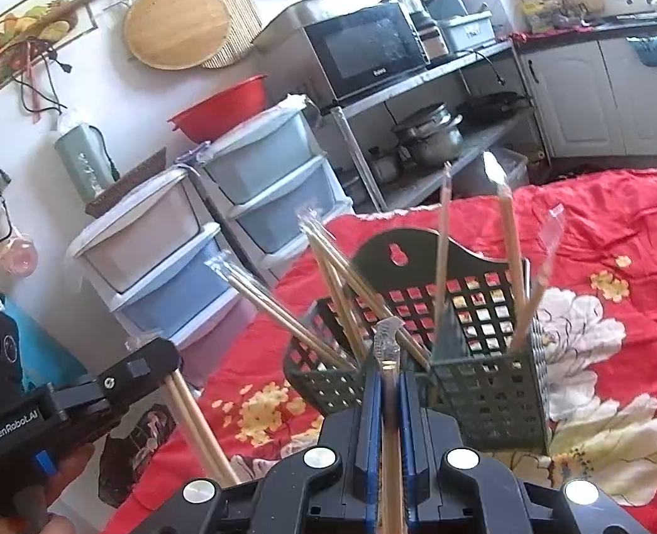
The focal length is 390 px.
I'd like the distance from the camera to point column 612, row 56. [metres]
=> Somewhere near 1.15 metres.
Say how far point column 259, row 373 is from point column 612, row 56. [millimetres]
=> Approximately 1796 millimetres.
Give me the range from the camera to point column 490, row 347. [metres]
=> Somewhere near 0.27 metres.
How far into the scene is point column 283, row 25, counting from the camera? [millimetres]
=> Around 1021 millimetres.
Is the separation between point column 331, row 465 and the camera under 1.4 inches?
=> no
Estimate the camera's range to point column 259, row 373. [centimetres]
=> It's about 48 centimetres away.
